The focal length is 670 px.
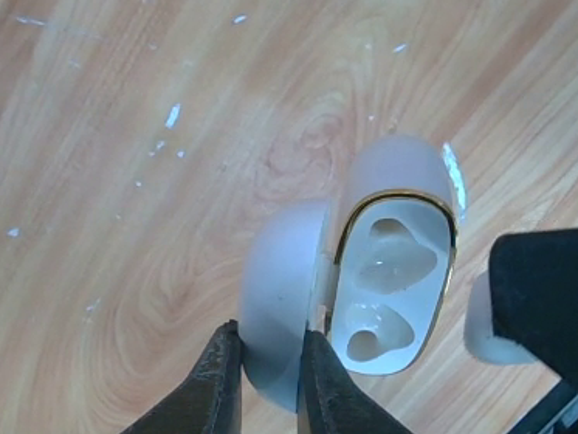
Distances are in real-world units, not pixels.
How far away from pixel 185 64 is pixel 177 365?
120mm

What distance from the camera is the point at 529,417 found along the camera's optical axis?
317mm

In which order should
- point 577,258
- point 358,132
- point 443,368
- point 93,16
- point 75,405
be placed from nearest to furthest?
1. point 577,258
2. point 93,16
3. point 358,132
4. point 75,405
5. point 443,368

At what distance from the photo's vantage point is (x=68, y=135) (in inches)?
8.78

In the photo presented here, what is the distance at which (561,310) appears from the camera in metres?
0.086

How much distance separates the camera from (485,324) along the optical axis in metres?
0.098

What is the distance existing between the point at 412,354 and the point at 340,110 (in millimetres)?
110

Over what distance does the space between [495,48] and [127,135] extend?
0.128m

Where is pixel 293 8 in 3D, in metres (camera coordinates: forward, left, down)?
(0.218, -0.001, -0.066)

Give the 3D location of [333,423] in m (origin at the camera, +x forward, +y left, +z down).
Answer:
(0.091, -0.006, 0.028)

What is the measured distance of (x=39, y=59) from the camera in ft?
0.696

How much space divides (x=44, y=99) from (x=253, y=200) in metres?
0.078

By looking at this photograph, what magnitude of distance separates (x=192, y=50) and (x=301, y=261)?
118 millimetres

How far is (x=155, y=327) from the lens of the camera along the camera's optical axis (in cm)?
25.9

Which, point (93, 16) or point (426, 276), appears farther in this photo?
point (93, 16)

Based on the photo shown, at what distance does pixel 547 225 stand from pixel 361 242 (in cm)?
16.4

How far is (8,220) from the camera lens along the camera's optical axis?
0.761ft

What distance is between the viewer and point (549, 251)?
87 mm

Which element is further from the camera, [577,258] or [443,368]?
[443,368]

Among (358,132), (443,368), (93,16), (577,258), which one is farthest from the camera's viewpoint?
(443,368)

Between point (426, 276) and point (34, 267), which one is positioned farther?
point (34, 267)

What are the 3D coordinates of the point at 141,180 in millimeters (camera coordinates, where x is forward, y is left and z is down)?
(234, 51, -12)

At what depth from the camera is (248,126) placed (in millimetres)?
232
